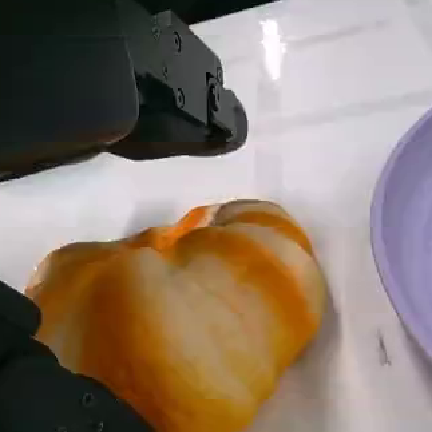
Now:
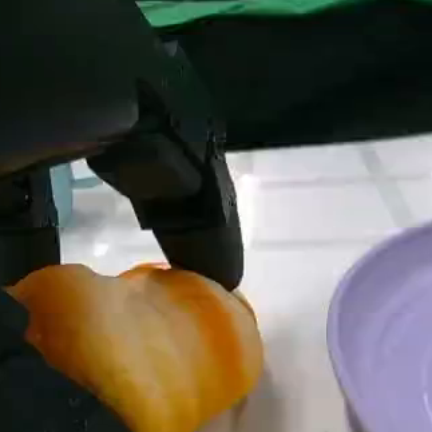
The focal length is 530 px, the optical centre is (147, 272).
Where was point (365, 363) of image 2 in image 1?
[413, 256]
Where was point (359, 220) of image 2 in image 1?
[398, 73]
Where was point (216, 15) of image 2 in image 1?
out of view
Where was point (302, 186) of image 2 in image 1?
[332, 39]
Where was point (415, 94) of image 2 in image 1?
out of view
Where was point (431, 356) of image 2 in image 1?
out of view
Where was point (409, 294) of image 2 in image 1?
out of view
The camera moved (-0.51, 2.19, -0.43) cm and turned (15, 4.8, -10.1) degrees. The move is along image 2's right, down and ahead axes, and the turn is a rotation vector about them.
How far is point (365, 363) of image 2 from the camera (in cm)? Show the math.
Match in image 1: (413, 256)
Lens distortion: small
Corrected for the turn = (413, 256) rotated by (-15, -4.8, 10.1) degrees = (355, 438)
Disparity in y = 438 − 363 = 75 px
Pixels from centre = 438 − 272 = 166 px
Depth = (focal length × move down − pixels from centre × move ahead) / disparity = (530 × 2.19 − 166 × (-0.43)) / 75 = (1160.7 − (-71.38)) / 75 = 1232.08 / 75 = 16.4 cm
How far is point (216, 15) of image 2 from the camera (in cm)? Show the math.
Match in image 1: out of view, so can't triangulate
Estimated depth ≈ 58.3 cm
